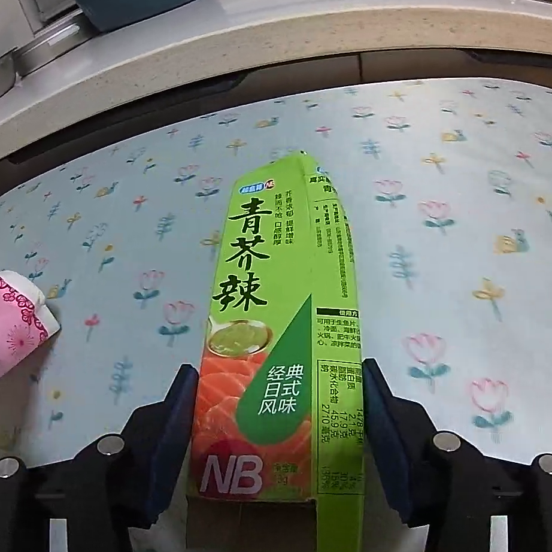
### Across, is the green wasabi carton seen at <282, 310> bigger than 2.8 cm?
Yes

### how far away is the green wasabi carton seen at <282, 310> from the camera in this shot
12.6 cm from the camera.

